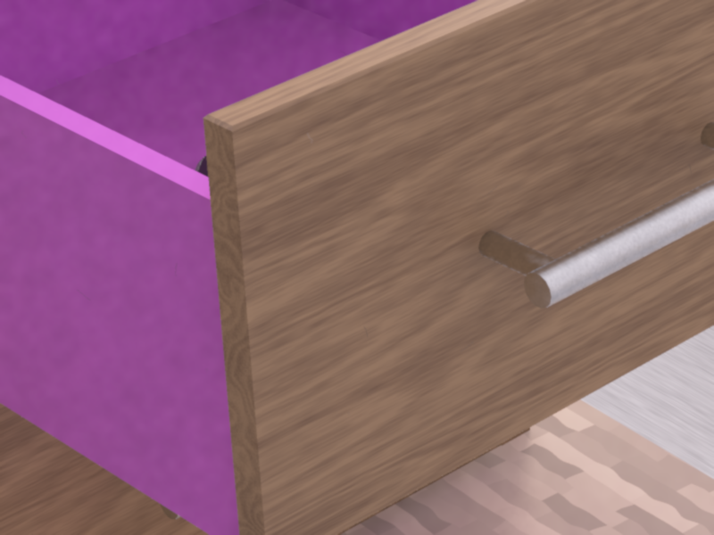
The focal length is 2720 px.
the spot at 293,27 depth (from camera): 110.4 centimeters
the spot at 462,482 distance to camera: 113.6 centimeters
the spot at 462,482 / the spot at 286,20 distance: 20.6 centimeters
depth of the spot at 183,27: 110.1 centimeters
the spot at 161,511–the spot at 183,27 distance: 20.8 centimeters
